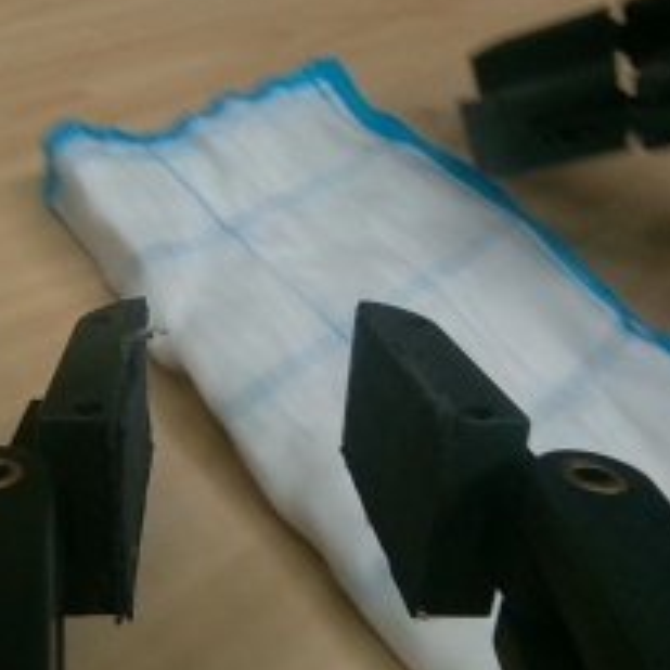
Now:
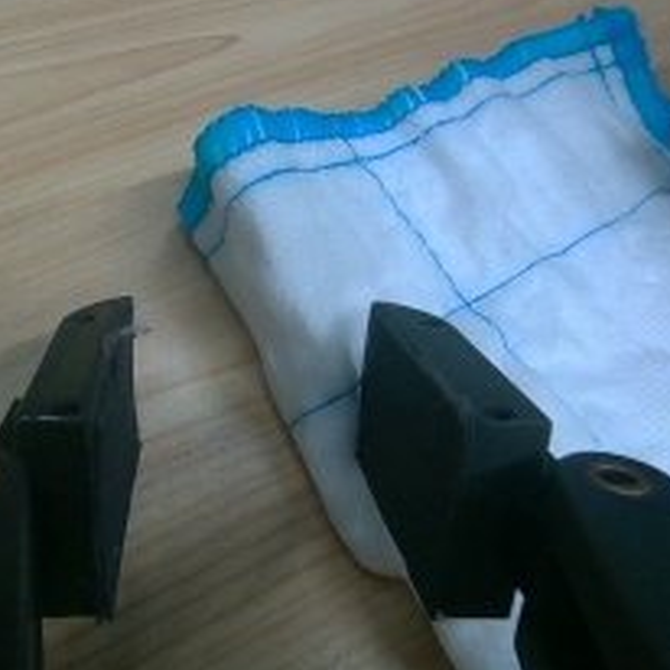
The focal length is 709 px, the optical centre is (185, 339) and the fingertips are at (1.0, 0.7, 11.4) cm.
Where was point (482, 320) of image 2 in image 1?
[228, 237]
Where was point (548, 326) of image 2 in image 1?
[272, 239]
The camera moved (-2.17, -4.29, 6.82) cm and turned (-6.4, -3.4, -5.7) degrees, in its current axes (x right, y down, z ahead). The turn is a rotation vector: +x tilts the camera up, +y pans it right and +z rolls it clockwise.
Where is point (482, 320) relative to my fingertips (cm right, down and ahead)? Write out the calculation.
Same point in image 1: (228, 237)
Lens distortion: small
Corrected for the turn = (228, 237) rotated by (6.4, 3.4, 5.7) degrees = (286, 161)
Disparity in x = 286 - 482 = -196 px
Pixels from centre = 286 - 185 = 101 px
Depth = (focal length * move right - pixels from centre * move ahead) / disparity = (709 * (-2.17) - 101 * 6.82) / (-196) = (-1538.53 - 688.82) / (-196) = -2227.35 / (-196) = 11.4 cm
Right of the camera = (x - centre x) * depth / focal length = (482 - 185) * 11.4 / 709 = 4.8 cm
Down from the camera = (y - centre y) * depth / focal length = (320 - 339) * 11.4 / 709 = -0.3 cm
Offset = (right, down, depth) - fingertips = (4.8, -0.3, 11.4) - (1.0, 0.7, 11.4) = (3.8, -1.0, 0.0) cm
Between the fingers? maybe
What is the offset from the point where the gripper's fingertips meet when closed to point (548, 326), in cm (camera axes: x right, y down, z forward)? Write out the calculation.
Same point in image 1: (272, 239)
Lens distortion: small
Corrected for the turn = (272, 239) rotated by (6.4, 3.4, 5.7) degrees = (331, 167)
Disparity in x = 331 - 548 = -217 px
Pixels from centre = 331 - 185 = 146 px
Depth = (focal length * move right - pixels from centre * move ahead) / disparity = (709 * (-2.17) - 146 * 6.82) / (-217) = (-1538.53 - 995.72) / (-217) = -2534.25 / (-217) = 11.7 cm
Right of the camera = (x - centre x) * depth / focal length = (548 - 185) * 11.7 / 709 = 6.0 cm
Down from the camera = (y - centre y) * depth / focal length = (326 - 339) * 11.7 / 709 = -0.2 cm
Offset = (right, down, depth) - fingertips = (6.0, -0.2, 11.7) - (1.0, 0.7, 11.4) = (5.0, -0.9, 0.3) cm
Between the fingers? no
